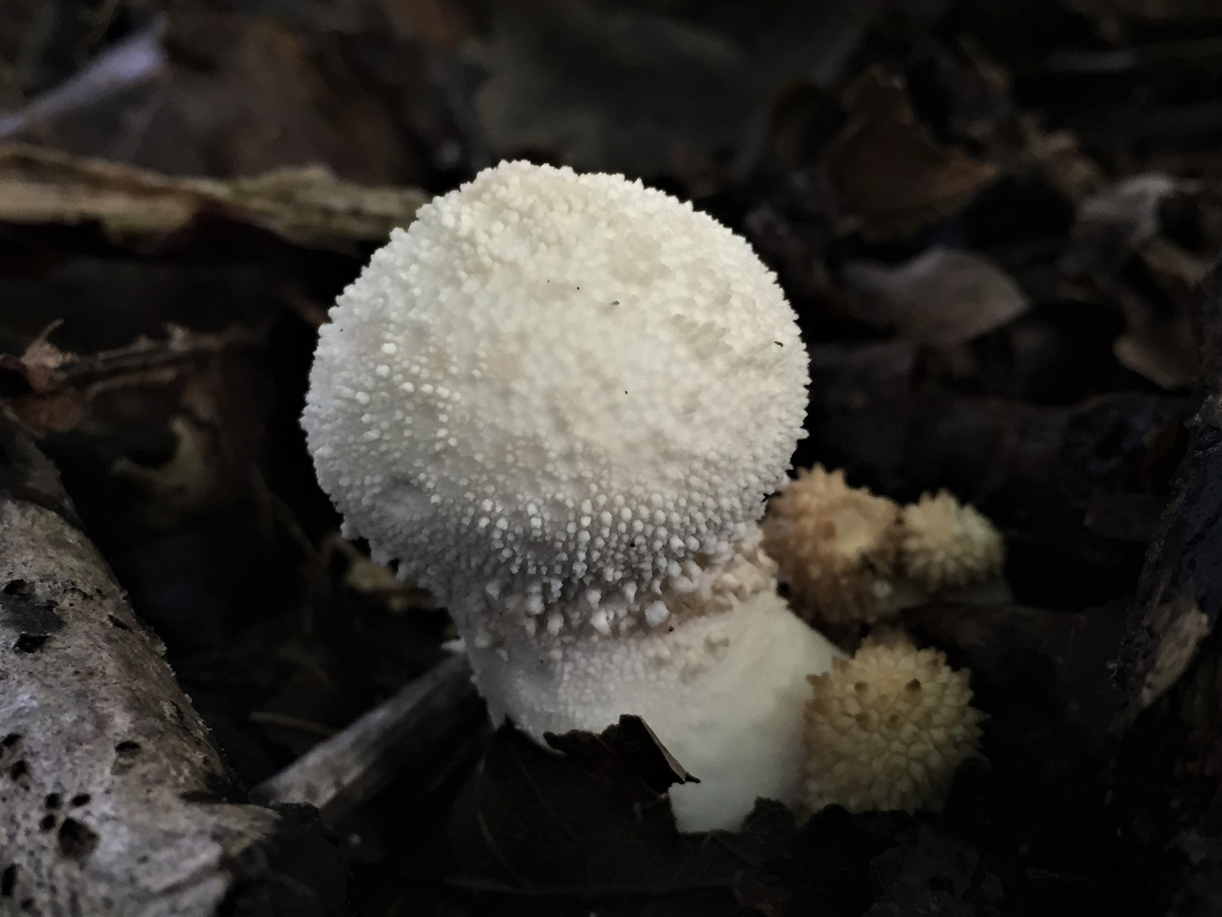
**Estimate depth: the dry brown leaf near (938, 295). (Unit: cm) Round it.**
17 cm

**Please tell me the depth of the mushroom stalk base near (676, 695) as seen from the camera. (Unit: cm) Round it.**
12 cm

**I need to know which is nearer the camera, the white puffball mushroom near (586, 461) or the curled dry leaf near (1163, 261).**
the white puffball mushroom

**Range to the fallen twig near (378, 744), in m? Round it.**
0.14 m

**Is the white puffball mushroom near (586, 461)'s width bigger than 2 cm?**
yes

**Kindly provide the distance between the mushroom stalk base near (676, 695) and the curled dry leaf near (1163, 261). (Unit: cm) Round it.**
9 cm

